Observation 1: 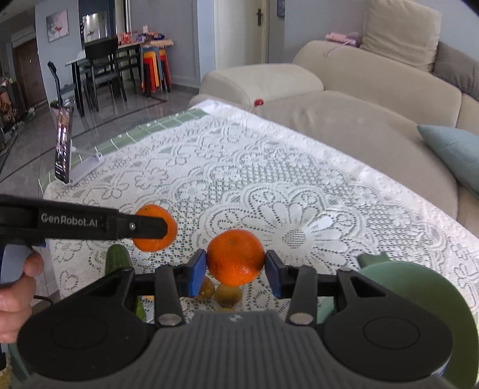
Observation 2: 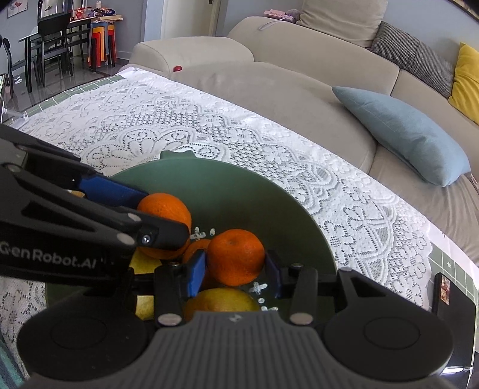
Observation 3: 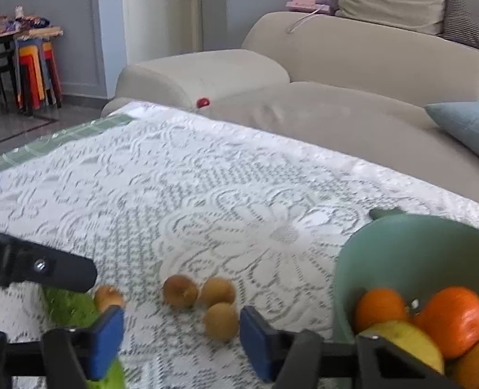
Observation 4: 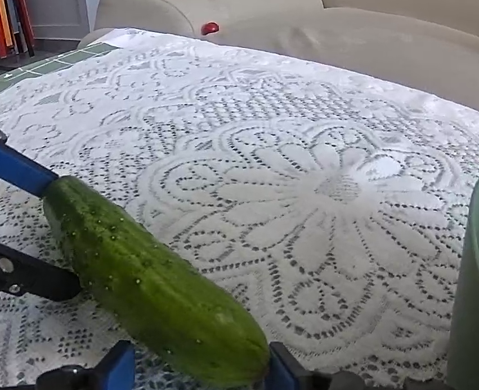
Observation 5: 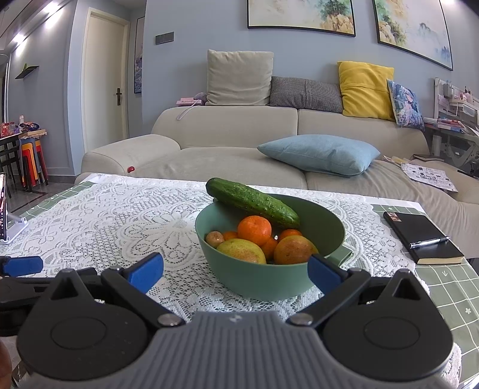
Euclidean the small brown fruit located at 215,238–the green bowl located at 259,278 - 10 centimetres
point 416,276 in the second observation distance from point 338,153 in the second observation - 31 centimetres
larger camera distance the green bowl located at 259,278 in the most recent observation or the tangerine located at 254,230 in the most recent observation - the tangerine
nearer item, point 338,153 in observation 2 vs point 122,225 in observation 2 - point 122,225 in observation 2
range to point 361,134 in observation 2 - 54 centimetres
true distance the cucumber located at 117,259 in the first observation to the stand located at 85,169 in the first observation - 31 centimetres
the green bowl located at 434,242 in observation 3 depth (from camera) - 25 centimetres
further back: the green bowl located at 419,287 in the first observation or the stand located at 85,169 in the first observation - the stand
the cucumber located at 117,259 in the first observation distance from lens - 22 centimetres
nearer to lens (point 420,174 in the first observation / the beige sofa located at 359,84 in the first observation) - point 420,174 in the first observation
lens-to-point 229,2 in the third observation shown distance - 160 centimetres
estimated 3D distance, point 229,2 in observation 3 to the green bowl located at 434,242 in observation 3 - 170 centimetres
